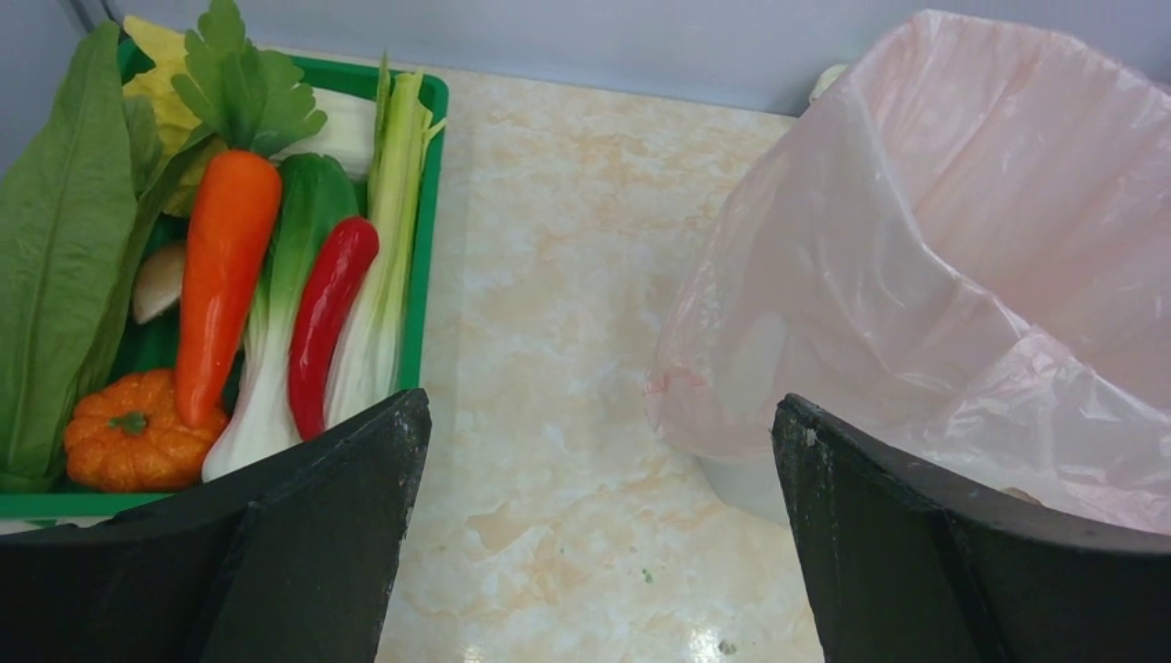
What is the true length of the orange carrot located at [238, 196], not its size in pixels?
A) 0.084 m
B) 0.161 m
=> B) 0.161 m
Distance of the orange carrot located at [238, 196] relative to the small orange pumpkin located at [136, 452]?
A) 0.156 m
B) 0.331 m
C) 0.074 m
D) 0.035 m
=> A) 0.156 m
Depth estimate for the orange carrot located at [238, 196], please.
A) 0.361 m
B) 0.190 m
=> A) 0.361 m
